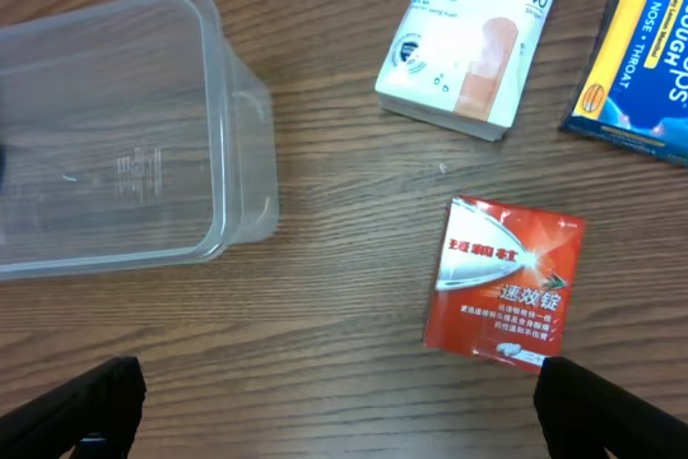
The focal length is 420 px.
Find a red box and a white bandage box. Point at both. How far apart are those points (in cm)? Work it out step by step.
Red box: pixel (505, 293), depth ≈ 22.5 cm
White bandage box: pixel (465, 58), depth ≈ 22.4 cm
Gap across the image ≈ 13.0 cm
Depth gap = 22.5 - 22.4 = 0.1 cm
Straight-line distance = sqrt(gap across the image^2 + depth gap^2) = sqrt(13.0^2 + 0.1^2) = 13.0 cm
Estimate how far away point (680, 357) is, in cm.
23.0
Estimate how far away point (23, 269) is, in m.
0.223
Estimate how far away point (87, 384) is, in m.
0.077
